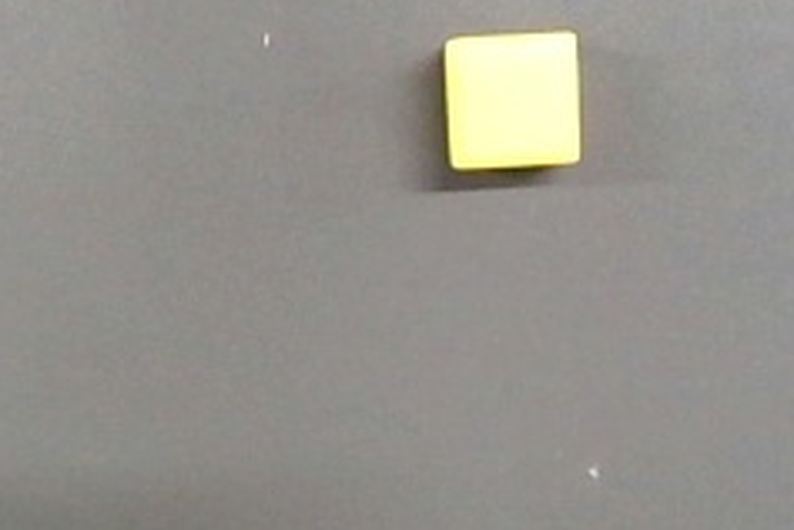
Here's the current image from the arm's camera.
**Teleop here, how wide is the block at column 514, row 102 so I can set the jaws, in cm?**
5.3

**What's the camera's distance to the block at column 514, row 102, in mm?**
501

